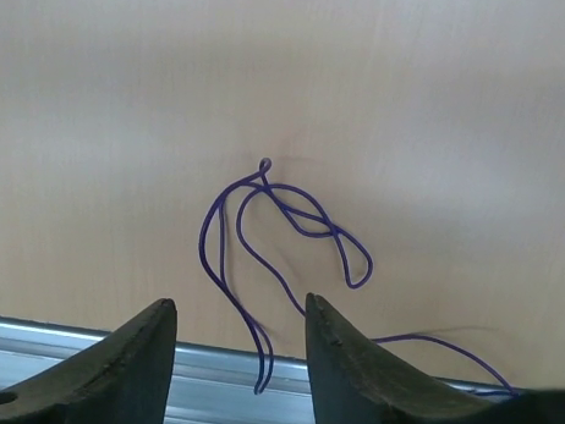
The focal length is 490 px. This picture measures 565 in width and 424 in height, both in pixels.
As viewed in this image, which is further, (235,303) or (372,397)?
(235,303)

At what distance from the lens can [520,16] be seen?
7.39 inches

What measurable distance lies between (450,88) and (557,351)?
0.140m

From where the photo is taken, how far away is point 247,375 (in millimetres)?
243

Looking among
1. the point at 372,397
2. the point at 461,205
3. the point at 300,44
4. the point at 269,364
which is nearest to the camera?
the point at 372,397

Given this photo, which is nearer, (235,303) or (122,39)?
(122,39)

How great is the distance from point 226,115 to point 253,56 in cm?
2.5

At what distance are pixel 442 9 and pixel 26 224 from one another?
19.9 centimetres

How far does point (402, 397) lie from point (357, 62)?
5.85 inches

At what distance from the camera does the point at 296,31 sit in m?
0.190

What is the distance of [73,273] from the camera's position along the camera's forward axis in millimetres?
227

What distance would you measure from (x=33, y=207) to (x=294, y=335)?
0.450 ft

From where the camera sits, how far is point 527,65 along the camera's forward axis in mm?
193

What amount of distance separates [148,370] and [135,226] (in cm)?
12.1

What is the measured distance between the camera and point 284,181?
0.210 metres

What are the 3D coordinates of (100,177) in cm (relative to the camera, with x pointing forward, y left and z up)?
(21.1, 8.0, 1.5)

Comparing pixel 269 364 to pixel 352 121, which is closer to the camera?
pixel 352 121

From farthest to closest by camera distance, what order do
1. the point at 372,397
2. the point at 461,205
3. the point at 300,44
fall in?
the point at 461,205
the point at 300,44
the point at 372,397

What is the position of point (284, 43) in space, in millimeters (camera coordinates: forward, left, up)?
(192, 0, 65)

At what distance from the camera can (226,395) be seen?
0.247m

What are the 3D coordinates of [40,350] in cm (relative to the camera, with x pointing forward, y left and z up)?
(23.9, 12.5, -7.2)

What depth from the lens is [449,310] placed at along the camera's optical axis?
22.9cm

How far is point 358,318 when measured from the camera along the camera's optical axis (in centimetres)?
23.2
